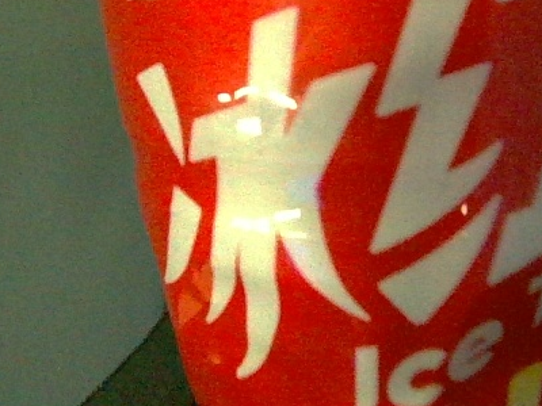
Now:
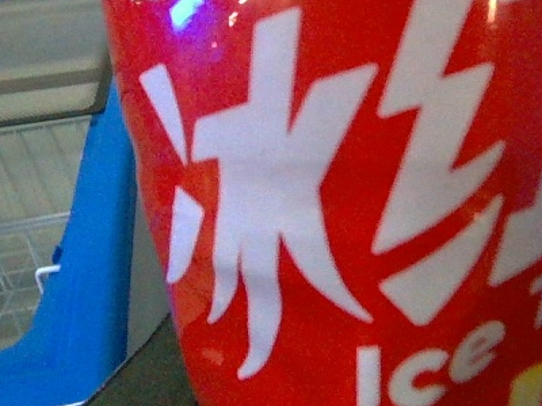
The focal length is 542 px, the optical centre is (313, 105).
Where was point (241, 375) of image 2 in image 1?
moved
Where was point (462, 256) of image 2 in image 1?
moved
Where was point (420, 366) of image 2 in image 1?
moved
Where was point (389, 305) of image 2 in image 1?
moved
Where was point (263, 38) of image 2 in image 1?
moved
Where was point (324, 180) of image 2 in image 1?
moved
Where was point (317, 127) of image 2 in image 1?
moved
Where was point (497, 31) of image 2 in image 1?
moved
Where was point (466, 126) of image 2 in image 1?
moved
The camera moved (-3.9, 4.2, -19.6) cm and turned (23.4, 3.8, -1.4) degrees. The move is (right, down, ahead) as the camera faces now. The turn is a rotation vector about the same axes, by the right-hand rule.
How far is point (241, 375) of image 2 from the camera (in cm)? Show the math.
In image 1: it moved, so can't triangulate
Depth by eye ~ 6.2 cm
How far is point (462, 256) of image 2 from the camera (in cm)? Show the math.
In image 1: it moved, so can't triangulate
Depth by eye ~ 5.6 cm
